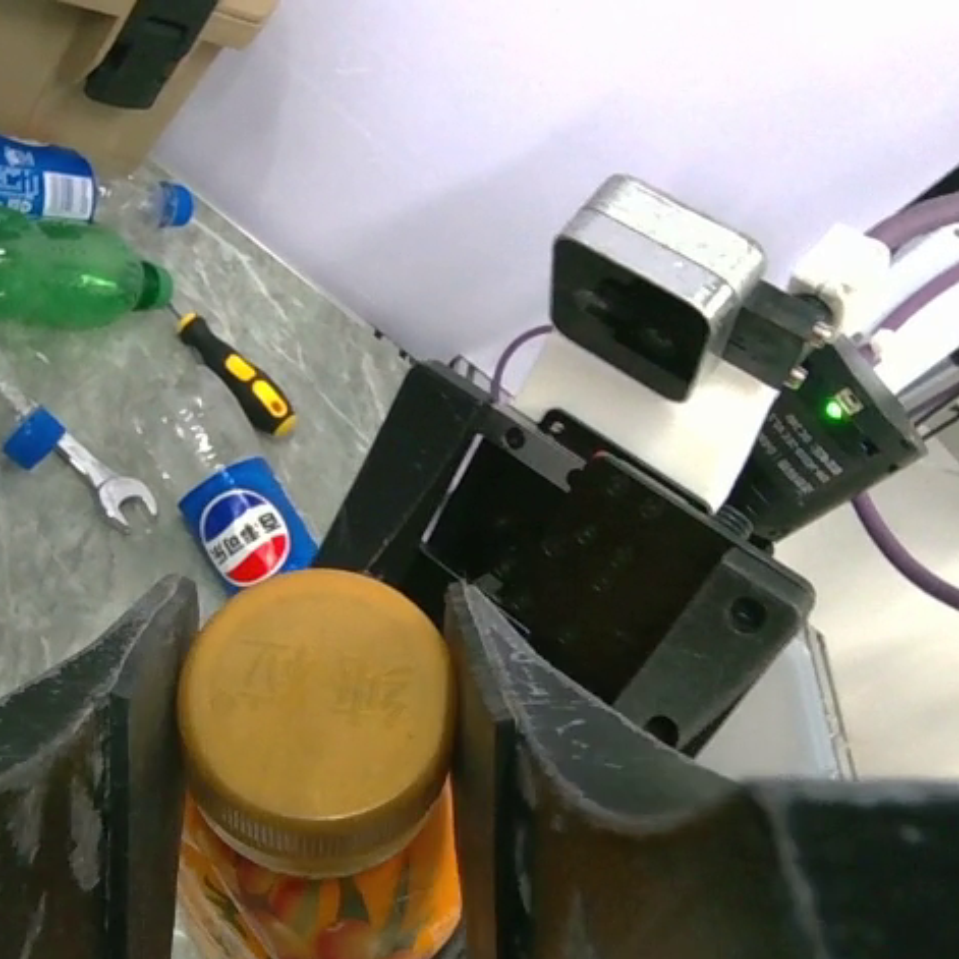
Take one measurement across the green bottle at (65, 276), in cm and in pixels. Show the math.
Physical span ~ 6.1 cm
Edges: (56, 326), (76, 222)
Span in pixels = sqrt((76 - 56)**2 + (326 - 222)**2) = 106 px
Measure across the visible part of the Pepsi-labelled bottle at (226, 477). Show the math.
Physical span ~ 5.3 cm
Edges: (179, 504), (263, 458)
Span in pixels = sqrt((263 - 179)**2 + (504 - 458)**2) = 96 px
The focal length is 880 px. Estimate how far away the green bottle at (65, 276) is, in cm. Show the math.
Depth = focal length * physical span / span in pixels = 880 * 6.1 / 106 = 50.6 cm
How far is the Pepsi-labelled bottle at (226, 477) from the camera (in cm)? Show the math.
Depth = focal length * physical span / span in pixels = 880 * 5.3 / 96 = 48.6 cm
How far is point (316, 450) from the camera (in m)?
0.632
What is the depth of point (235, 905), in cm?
11.8
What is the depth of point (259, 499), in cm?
48.6
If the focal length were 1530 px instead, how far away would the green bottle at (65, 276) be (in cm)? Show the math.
Depth = focal length * physical span / span in pixels = 1530 * 6.1 / 106 = 88.0 cm
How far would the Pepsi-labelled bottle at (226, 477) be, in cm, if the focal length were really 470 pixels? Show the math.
Depth = focal length * physical span / span in pixels = 470 * 5.3 / 96 = 25.9 cm
